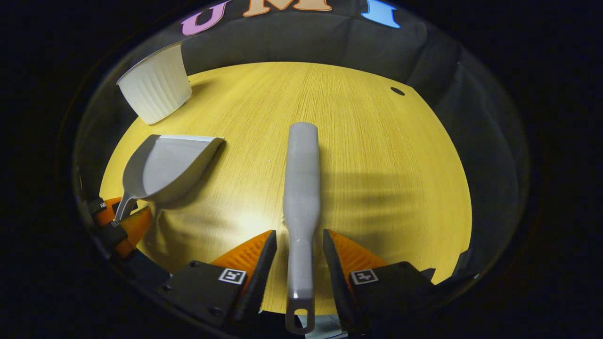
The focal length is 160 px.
**Question:** How far is the desk at (377, 165) from the surface at (260, 147) (mm)? Format: JSON
**Answer:** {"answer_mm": 195}

**Question:** Which is the more distant of the desk at (377, 165) and the surface at (237, 217)? Format: JSON
**Answer:** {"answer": "desk at (377, 165)"}

**Question:** How far away does the surface at (369, 196) sit from the point where this was shot (mm)? Format: JSON
**Answer:** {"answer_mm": 204}

